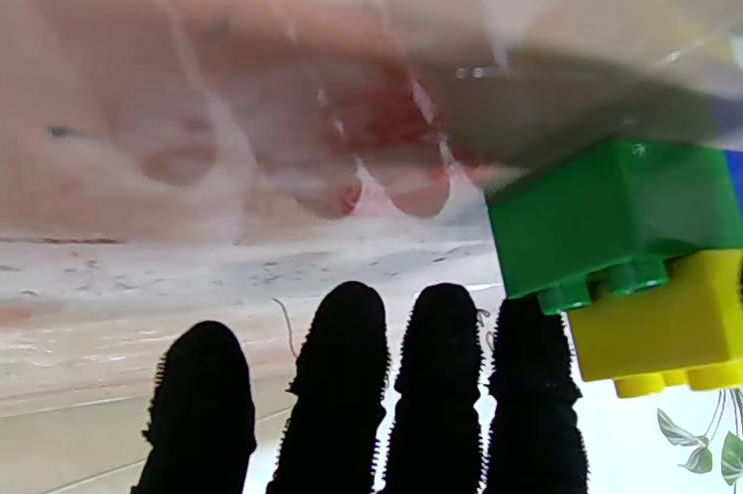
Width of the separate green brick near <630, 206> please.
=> 0.9 in
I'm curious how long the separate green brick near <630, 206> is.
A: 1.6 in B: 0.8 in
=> A: 1.6 in
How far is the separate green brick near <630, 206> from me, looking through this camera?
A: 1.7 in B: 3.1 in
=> B: 3.1 in
